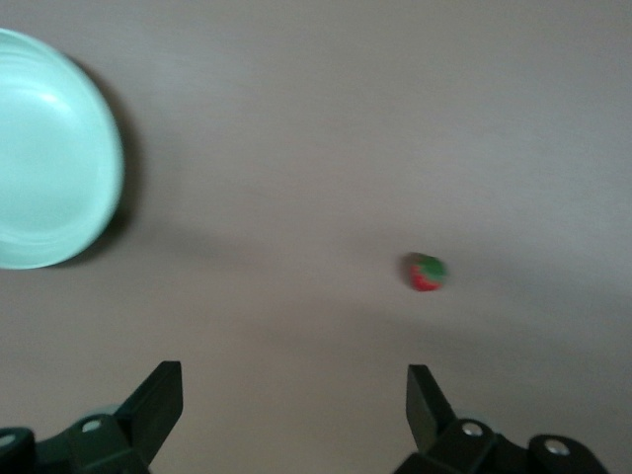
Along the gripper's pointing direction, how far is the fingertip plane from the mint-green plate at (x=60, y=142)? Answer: The mint-green plate at (x=60, y=142) is 7.3 inches ahead.
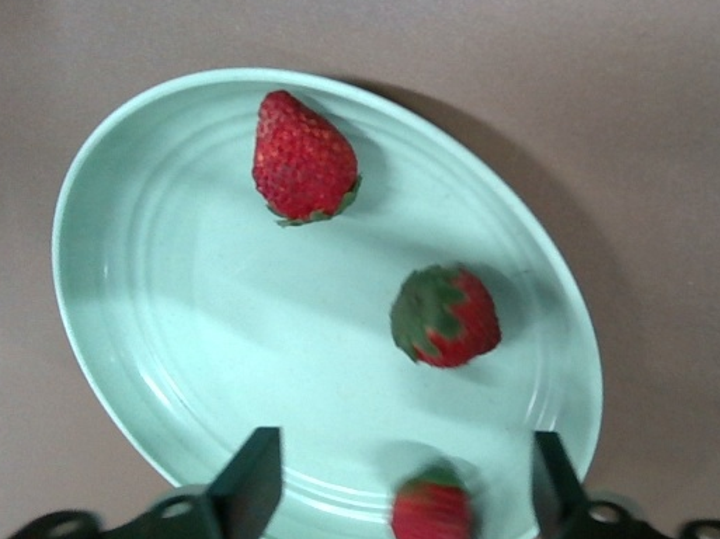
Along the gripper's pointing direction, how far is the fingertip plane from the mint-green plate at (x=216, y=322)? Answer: The mint-green plate at (x=216, y=322) is 2.3 inches ahead.
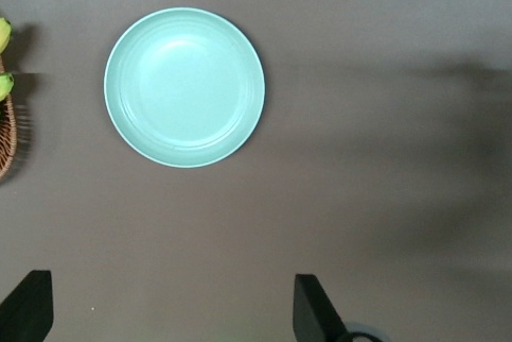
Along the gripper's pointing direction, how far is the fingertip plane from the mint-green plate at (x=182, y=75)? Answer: The mint-green plate at (x=182, y=75) is 14.6 inches ahead.
